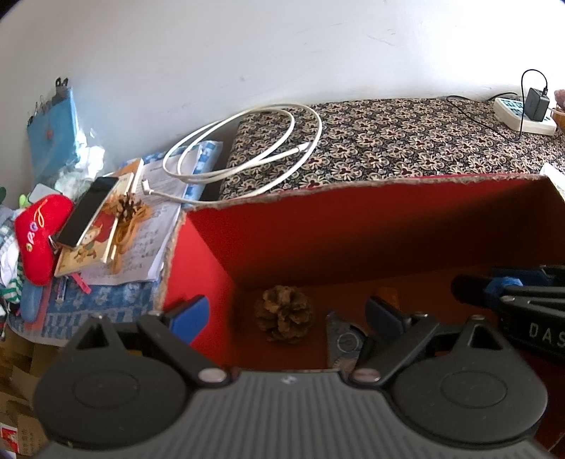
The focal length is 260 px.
Compare the depth of point column 70, row 272 and point column 155, row 183. Which is farther?
=> Point column 155, row 183.
Which is further off, point column 232, row 216 or point column 130, row 233?
=> Point column 130, row 233.
Determine whether point column 211, row 74 is positioned farther from the camera than point column 309, row 19. (Y/N)
=> Y.
